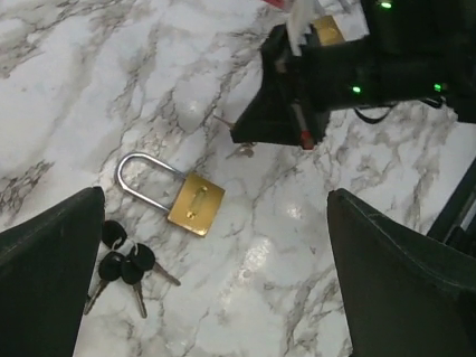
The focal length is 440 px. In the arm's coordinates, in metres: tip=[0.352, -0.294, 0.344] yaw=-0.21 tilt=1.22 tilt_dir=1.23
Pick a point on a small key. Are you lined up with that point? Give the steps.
Small key: pixel (114, 236)
Going straight down, the gripper lands at: (124, 256)
Offset right in the image ≈ -0.010 m
Offset up in the image ≈ 0.019 m
Image right, in the arm's axes = (cos(yaw), sin(yaw)) = (cos(-0.21), sin(-0.21)) = (0.978, -0.208)
Image up, in the arm's axes = (-sin(yaw), cos(yaw)) = (0.208, 0.978)
Move = offset right × image right + offset up × image up = -0.010 × (0.978, -0.208) + 0.019 × (0.208, 0.978) = (-0.006, 0.021) m
Goal = tip + move = (0.352, -0.294) + (-0.006, 0.021) = (0.346, -0.273) m
Length of the move = √((-0.006)² + 0.021²) = 0.022 m
Lined up (within 0.02 m)? 0.022 ≥ 0.02, so no
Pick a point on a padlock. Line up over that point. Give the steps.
Padlock: pixel (193, 209)
Going straight down, the gripper lands at: (124, 256)
Offset right in the image ≈ 0.067 m
Offset up in the image ≈ 0.049 m
Image right, in the arm's axes = (cos(yaw), sin(yaw)) = (cos(-0.21), sin(-0.21)) = (0.978, -0.208)
Image up, in the arm's axes = (-sin(yaw), cos(yaw)) = (0.208, 0.978)
Move = offset right × image right + offset up × image up = 0.067 × (0.978, -0.208) + 0.049 × (0.208, 0.978) = (0.076, 0.034) m
Goal = tip + move = (0.352, -0.294) + (0.076, 0.034) = (0.428, -0.260) m
Length of the move = √(0.076² + 0.034²) = 0.083 m
Lined up already (within 0.02 m)? 0.083 ≥ 0.02, so no
